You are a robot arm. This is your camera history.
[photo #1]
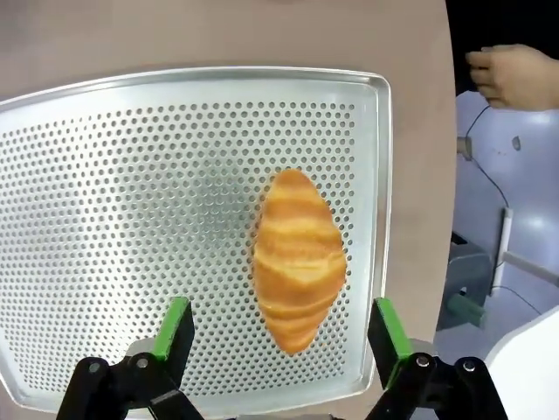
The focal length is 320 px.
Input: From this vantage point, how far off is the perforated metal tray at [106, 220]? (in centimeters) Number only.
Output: 21.7
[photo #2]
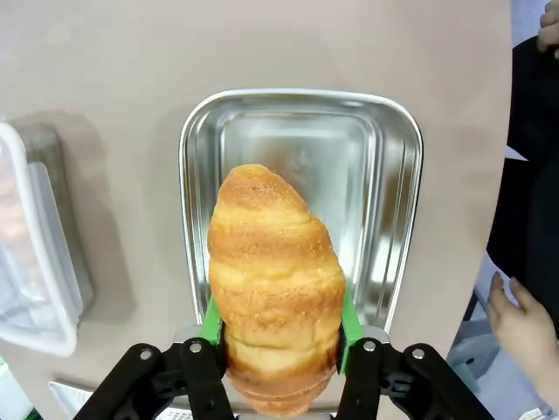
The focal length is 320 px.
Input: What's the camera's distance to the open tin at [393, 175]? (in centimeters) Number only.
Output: 19.0
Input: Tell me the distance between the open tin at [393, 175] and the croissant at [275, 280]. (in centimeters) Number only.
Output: 12.1
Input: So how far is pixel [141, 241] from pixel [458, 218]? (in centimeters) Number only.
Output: 25.5
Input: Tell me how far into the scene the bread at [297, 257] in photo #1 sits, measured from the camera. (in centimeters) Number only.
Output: 20.5
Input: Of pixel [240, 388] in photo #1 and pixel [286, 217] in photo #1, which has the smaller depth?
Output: pixel [286, 217] in photo #1
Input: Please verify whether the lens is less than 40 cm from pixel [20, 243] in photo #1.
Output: yep
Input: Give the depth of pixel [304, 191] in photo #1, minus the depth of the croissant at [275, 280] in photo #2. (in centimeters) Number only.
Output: 10.8
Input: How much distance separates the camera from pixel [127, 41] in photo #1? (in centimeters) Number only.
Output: 19.4
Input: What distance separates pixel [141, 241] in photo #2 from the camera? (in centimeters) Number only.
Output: 23.3
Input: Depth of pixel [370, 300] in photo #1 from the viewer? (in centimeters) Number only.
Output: 27.5
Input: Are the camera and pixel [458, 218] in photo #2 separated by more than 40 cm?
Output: nope
